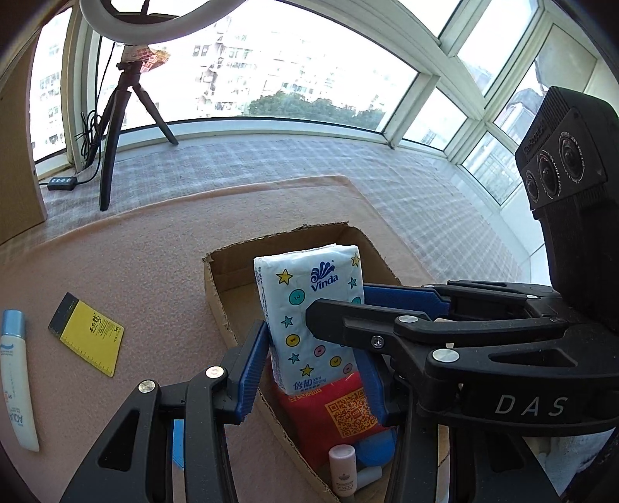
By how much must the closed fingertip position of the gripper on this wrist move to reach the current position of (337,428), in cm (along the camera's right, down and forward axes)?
(2.0, 8.5, 1.3)

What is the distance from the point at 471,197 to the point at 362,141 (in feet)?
1.975

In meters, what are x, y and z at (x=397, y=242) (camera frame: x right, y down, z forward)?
(0.147, -0.036, 0.388)

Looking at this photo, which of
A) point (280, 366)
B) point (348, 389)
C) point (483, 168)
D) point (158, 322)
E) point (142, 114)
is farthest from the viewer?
point (483, 168)

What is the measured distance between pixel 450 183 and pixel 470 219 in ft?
0.812

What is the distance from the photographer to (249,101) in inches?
16.27

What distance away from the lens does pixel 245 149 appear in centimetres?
40.3

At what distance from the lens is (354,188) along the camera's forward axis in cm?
43.8

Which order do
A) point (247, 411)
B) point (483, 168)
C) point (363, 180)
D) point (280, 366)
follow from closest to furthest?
point (247, 411) < point (280, 366) < point (363, 180) < point (483, 168)

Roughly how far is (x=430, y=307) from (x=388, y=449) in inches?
5.99

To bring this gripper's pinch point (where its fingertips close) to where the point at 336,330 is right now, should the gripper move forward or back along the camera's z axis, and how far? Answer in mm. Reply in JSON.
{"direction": "back", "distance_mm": 36}

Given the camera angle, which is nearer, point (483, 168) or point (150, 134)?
point (150, 134)

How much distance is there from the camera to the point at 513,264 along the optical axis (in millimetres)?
654

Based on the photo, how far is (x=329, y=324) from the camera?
0.096 meters

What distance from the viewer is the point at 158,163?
30.4 centimetres

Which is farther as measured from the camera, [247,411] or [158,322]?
[158,322]

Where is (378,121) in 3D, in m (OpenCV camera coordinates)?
(0.228, -0.482, 0.683)

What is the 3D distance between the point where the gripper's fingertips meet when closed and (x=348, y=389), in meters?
0.073

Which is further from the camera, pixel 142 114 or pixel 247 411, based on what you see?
pixel 142 114

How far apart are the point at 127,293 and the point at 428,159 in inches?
44.24

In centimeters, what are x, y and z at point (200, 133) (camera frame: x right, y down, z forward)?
(-21.2, -25.0, 37.3)

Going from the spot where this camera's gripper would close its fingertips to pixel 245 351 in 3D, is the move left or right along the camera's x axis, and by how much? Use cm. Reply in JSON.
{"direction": "left", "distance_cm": 2.6}

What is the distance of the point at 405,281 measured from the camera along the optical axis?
337mm

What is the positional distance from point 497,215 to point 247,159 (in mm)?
1290

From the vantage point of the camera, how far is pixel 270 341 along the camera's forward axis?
11.1 centimetres

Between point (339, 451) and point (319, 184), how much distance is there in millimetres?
389

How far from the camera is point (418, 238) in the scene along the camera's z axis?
0.433 meters
